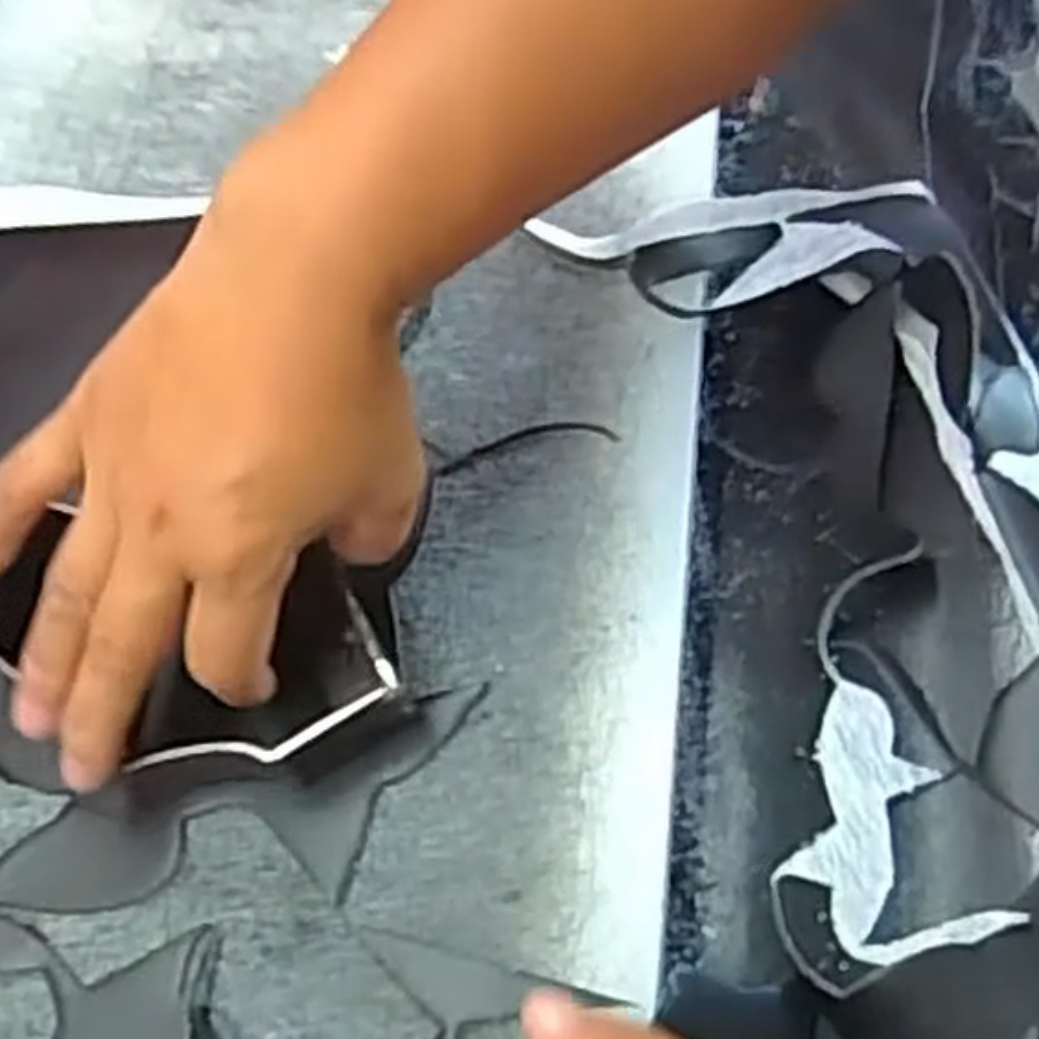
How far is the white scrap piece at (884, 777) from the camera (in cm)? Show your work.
Edges: (835, 678), (992, 936)
Physical span: about 9.8 cm
Span in pixels = sqrt((992 - 835)^2 + (936 - 678)^2) = 302 px
Focal length: about 1320 px
Distance from the camera = focal length * physical span / span in pixels = 1320 * 9.8 / 302 = 42.8 cm
